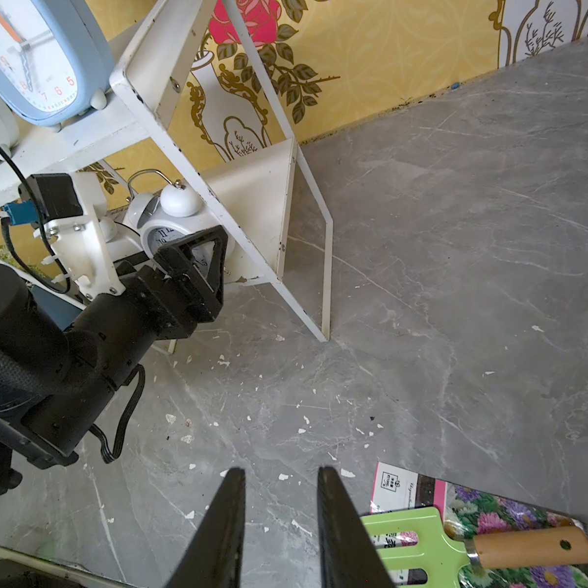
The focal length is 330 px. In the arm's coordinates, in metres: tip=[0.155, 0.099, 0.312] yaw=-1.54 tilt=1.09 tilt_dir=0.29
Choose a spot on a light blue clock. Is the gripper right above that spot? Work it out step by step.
Light blue clock: pixel (36, 45)
Spot straight below the gripper: (409, 512)
Gap right in the picture ≈ -0.147 m
Gap up in the picture ≈ 0.246 m
Picture right, in the arm's axes = (cos(yaw), sin(yaw)) = (cos(-1.54), sin(-1.54)) = (0.031, -1.000)
Picture up, in the arm's axes = (-sin(yaw), cos(yaw)) = (1.000, 0.031)
Move = gap right · picture right + gap up · picture up = -0.147 · (0.031, -1.000) + 0.246 · (1.000, 0.031) = (0.241, 0.155) m
Target = tip + move = (0.155, 0.099) + (0.241, 0.155) = (0.396, 0.254) m
Distance to move = √(0.241² + 0.155²) = 0.287 m
Lined up (within 0.02 m)? 0.287 ≥ 0.02, so no
